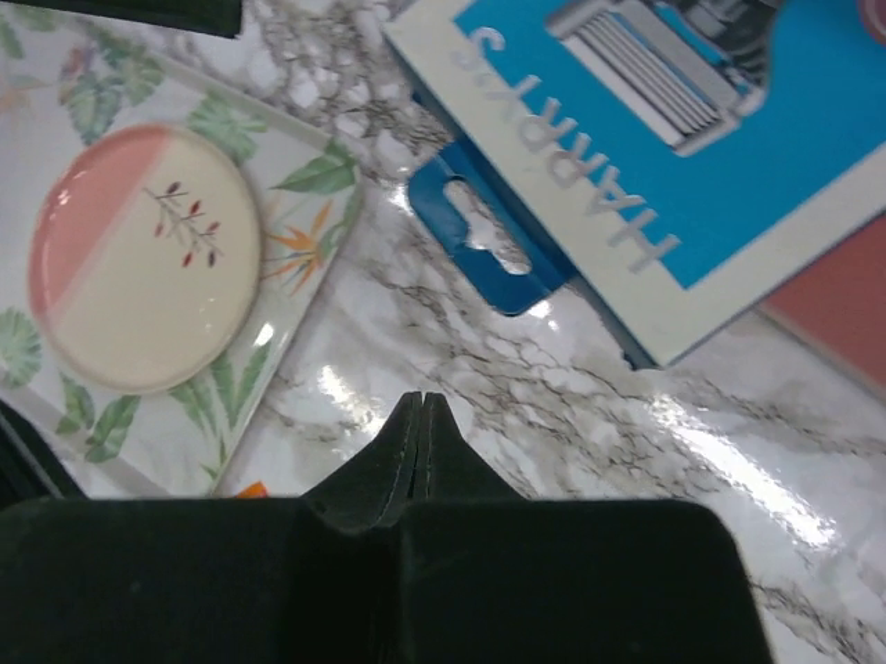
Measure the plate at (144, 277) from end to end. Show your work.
True size ≈ 20.4 cm
Endpoints: (104, 384), (187, 135)
Size in the image = sqrt((187 - 104)^2 + (384 - 135)^2) = 262 px
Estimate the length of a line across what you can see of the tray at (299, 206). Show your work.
True size ≈ 31.1 cm
Endpoints: (24, 413), (199, 72)
Size in the image = sqrt((199 - 24)^2 + (413 - 72)^2) = 383 px
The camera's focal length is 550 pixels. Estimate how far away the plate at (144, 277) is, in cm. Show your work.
Depth = focal length * true size / size in the image = 550 * 20.4 / 262 = 42.8 cm
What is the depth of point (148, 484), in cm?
41.6
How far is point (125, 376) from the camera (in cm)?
41.5
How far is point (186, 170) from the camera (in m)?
0.41
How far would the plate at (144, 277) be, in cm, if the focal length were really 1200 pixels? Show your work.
Depth = focal length * true size / size in the image = 1200 * 20.4 / 262 = 93.4 cm
